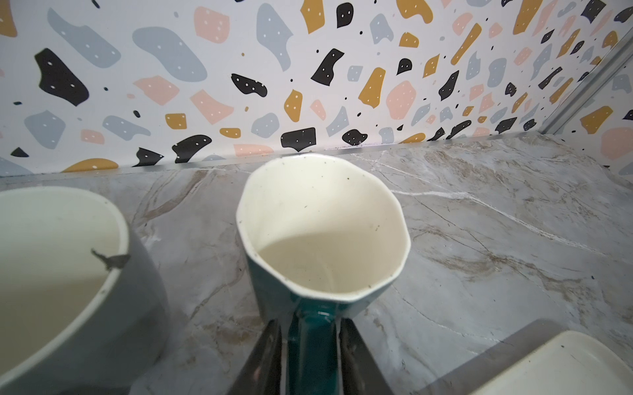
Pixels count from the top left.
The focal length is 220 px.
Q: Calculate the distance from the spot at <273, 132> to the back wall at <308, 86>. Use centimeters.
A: Just about 7.6 cm.
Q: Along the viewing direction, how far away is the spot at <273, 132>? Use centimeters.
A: 32.0 cm.
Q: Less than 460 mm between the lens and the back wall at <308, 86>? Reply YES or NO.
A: YES
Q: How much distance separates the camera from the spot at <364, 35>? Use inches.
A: That's 10.8 in.
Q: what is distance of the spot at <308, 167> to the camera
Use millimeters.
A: Roughly 137 mm.
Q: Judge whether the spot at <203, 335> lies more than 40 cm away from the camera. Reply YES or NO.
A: NO
